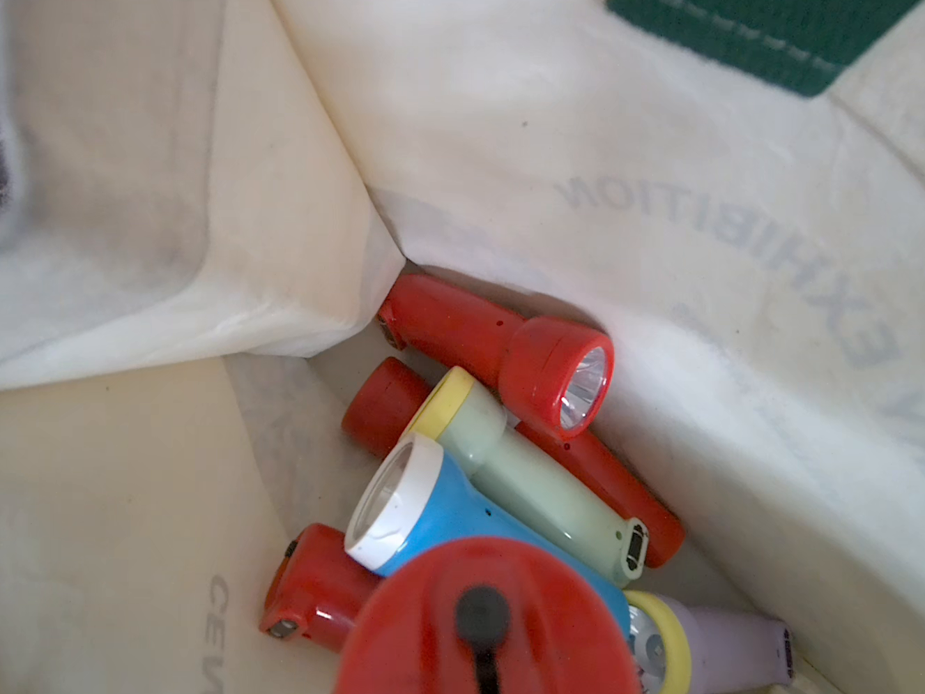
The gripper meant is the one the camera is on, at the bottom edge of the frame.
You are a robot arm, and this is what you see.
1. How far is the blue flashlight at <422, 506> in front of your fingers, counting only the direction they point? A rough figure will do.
7 centimeters
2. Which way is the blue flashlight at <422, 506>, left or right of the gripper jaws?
left
